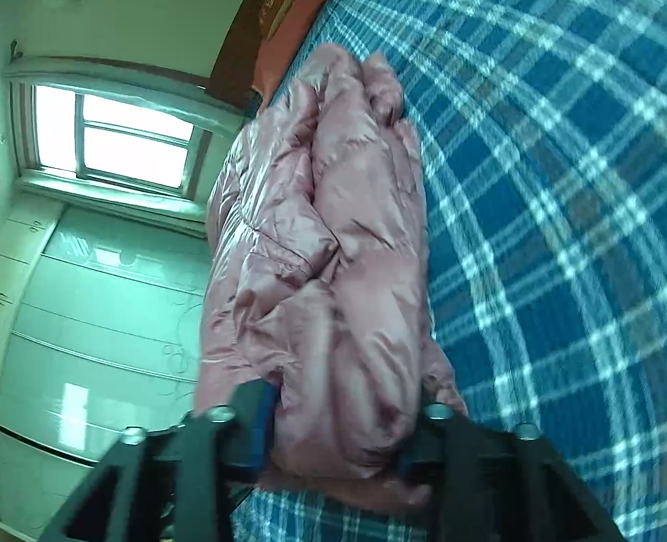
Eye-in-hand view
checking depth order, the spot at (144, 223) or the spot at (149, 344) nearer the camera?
The spot at (149, 344)
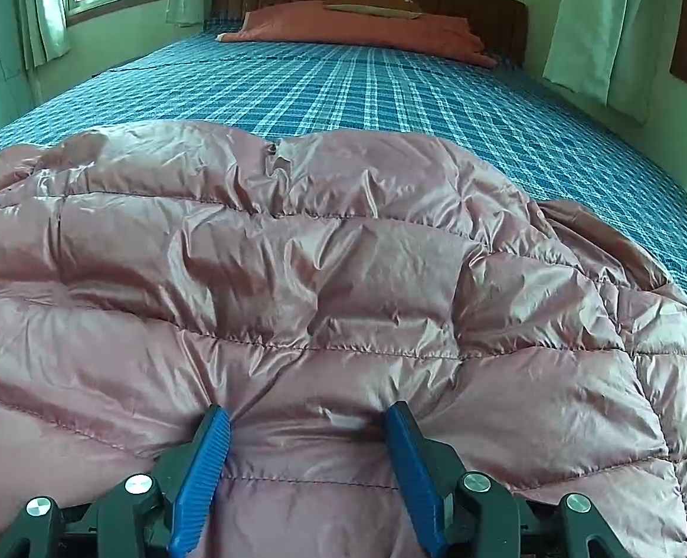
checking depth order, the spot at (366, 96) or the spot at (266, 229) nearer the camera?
The spot at (266, 229)
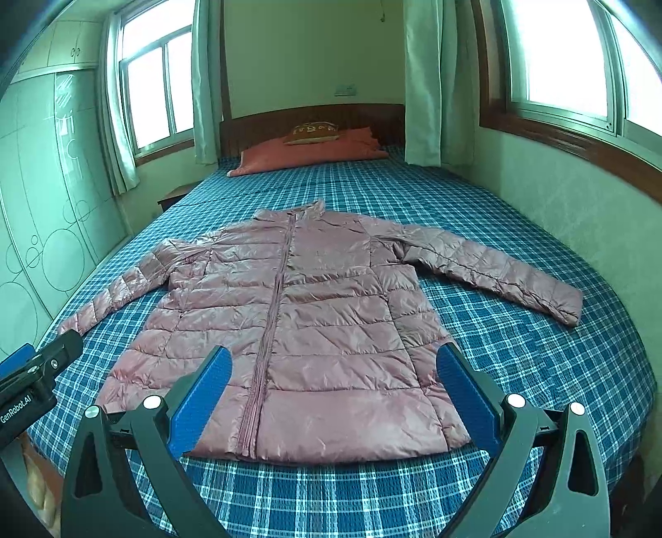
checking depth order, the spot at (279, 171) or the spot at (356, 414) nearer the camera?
The spot at (356, 414)
